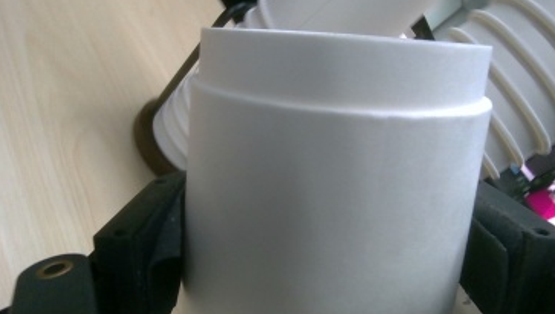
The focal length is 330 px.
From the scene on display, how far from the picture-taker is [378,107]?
2.03 inches

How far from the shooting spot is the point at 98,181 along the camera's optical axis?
8.52 inches

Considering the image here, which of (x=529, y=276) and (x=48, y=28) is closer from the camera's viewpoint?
(x=529, y=276)

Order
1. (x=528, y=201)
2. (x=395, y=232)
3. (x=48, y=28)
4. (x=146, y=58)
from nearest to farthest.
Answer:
(x=395, y=232) → (x=48, y=28) → (x=146, y=58) → (x=528, y=201)

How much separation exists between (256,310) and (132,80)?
0.924 ft

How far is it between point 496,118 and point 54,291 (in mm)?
184

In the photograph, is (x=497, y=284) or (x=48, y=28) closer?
(x=497, y=284)

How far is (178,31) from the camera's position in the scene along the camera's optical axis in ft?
1.34

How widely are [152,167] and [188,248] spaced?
0.639 ft

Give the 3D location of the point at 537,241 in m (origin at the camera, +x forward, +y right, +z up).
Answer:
(0.063, 0.051, -0.016)

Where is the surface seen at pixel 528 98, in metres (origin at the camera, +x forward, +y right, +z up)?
(0.156, 0.119, 0.028)

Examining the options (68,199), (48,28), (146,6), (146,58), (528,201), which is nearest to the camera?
(68,199)

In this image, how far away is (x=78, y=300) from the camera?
0.05 m

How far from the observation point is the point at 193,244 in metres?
0.07

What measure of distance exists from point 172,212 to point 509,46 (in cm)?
16.9

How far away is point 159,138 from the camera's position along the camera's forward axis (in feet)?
0.84

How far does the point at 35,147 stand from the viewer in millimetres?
199

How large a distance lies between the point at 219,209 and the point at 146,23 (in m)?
0.36

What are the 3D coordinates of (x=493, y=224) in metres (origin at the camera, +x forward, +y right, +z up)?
(0.074, 0.049, -0.015)

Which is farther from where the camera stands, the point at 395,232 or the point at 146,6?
the point at 146,6

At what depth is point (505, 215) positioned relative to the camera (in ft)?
0.24

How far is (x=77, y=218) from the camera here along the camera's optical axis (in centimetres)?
19.3

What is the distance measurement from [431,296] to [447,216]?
17 mm
